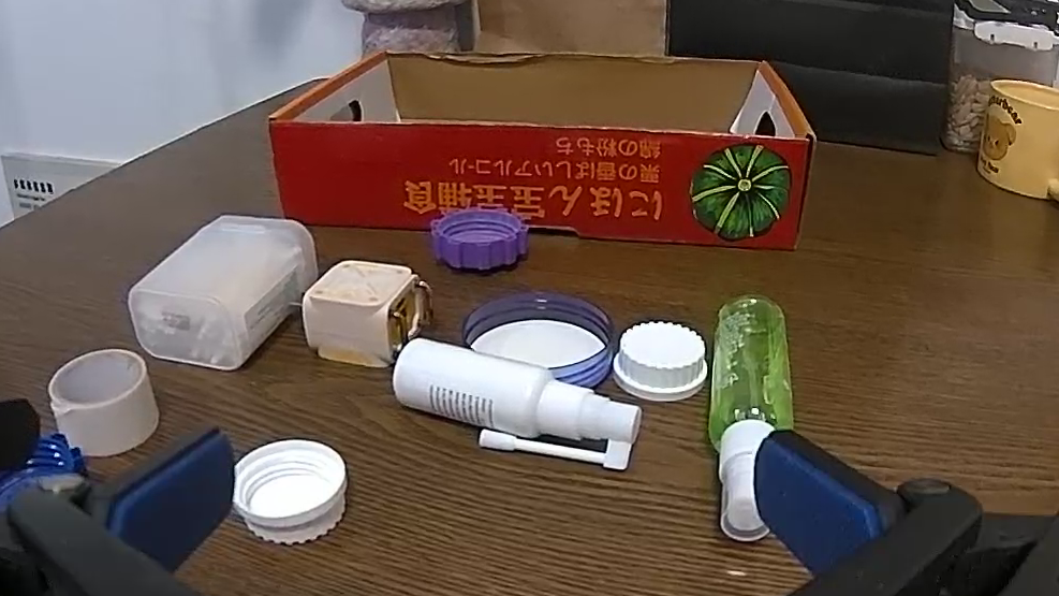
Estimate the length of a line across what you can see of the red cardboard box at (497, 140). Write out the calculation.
Real size ≈ 32.7 cm
Endpoints: (270, 129), (811, 157)
Size in the image = √((811 − 270)² + (157 − 129)²) = 542 px
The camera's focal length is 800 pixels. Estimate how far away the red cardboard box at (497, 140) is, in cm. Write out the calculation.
Distance from the camera = focal length × real size ÷ size in the image = 800 × 32.7 ÷ 542 = 48.3 cm
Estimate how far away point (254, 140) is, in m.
0.710
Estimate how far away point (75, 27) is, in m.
1.103
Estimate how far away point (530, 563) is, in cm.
24.7
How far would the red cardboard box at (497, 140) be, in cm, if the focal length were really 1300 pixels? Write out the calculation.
Distance from the camera = focal length × real size ÷ size in the image = 1300 × 32.7 ÷ 542 = 78.4 cm
